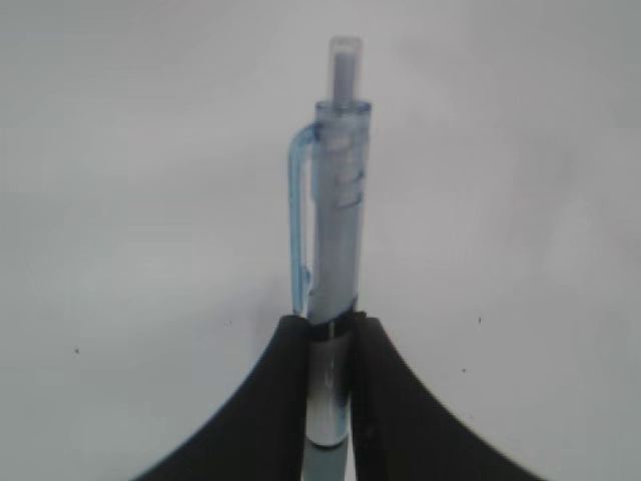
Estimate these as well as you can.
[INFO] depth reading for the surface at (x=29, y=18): 0.188 metres
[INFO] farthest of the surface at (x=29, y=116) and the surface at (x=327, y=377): the surface at (x=29, y=116)
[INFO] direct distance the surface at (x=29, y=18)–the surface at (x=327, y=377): 0.176 metres
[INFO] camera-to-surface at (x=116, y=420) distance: 0.200 metres
